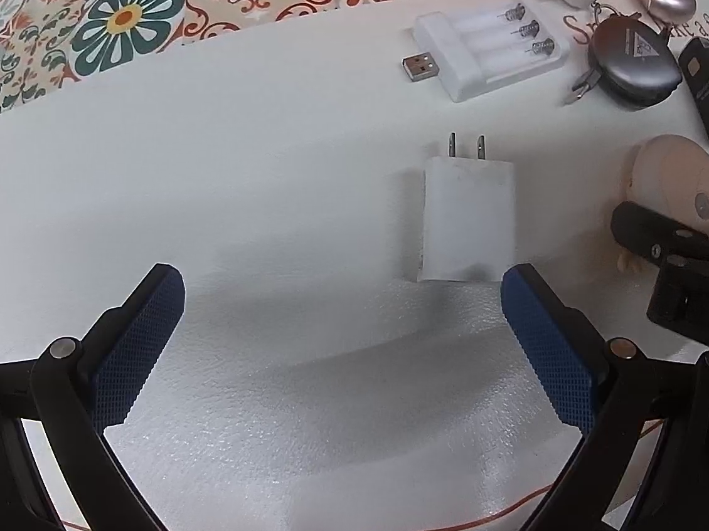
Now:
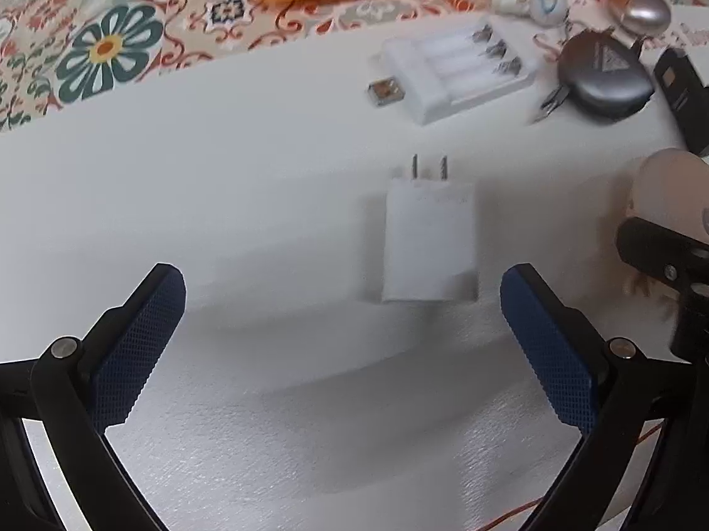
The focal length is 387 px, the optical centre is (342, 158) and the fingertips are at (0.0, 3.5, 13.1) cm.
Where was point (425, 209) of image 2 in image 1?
[464, 190]
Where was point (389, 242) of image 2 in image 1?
[428, 223]
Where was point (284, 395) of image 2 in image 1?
[312, 376]
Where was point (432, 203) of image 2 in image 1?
[471, 183]
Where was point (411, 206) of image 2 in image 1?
[450, 186]
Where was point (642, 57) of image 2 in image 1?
[669, 45]
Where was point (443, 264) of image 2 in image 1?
[481, 246]
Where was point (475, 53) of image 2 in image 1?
[508, 32]
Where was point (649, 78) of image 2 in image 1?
[676, 67]
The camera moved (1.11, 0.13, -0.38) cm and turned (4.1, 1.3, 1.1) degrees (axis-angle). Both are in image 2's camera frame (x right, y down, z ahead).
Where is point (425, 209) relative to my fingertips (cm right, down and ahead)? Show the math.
Same point in image 1: (464, 190)
Lens distortion: too large to triangulate
Depth: about 14.0 cm
Right of the camera = (x - centre x) * depth / focal length = (425 - 342) * 14.0 / 387 = 3.0 cm
Down from the camera = (y - centre y) * depth / focal length = (209 - 158) * 14.0 / 387 = 1.8 cm
Offset = (right, down, depth) - fingertips = (3.0, 1.8, 14.0) - (0.0, 3.5, 13.1) = (3.0, -1.7, 0.9) cm
If I closed now, would that point be between the fingertips? maybe
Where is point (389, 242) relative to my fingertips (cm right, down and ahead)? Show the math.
Same point in image 1: (428, 223)
Lens distortion: small
Without the rotation = (428, 223) rotated by (-4.1, -1.3, -1.1) degrees = (422, 250)
Shift in x = 422 - 389 = 33 px
Pixels from centre = 422 - 342 = 80 px
Depth = (focal length * move right - pixels from centre * move ahead) / shift = (387 * 1.11 - 80 * (-0.38)) / 33 = (429.57 - (-30.4)) / 33 = 459.97 / 33 = 13.9 cm
Right of the camera = (x - centre x) * depth / focal length = (389 - 342) * 13.9 / 387 = 1.7 cm
Down from the camera = (y - centre y) * depth / focal length = (242 - 158) * 13.9 / 387 = 3.0 cm
Offset = (right, down, depth) - fingertips = (1.7, 3.0, 13.9) - (0.0, 3.5, 13.1) = (1.7, -0.5, 0.8) cm
If I closed now, would that point be between the fingertips? maybe
